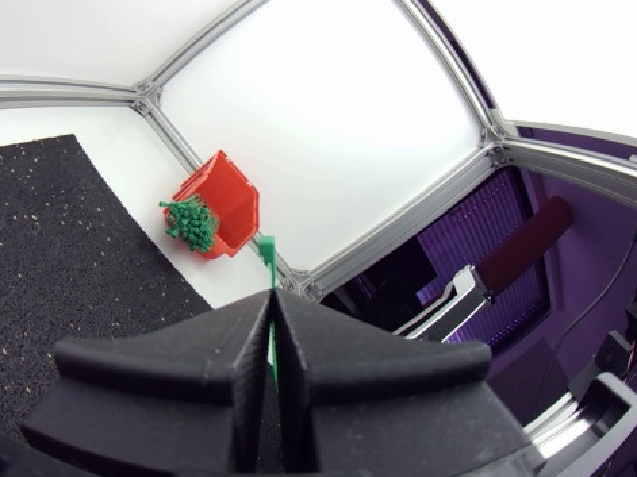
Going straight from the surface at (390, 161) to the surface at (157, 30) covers 67.0 cm.
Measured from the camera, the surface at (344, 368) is 4.0 cm away.
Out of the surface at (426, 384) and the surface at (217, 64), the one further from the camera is the surface at (217, 64).
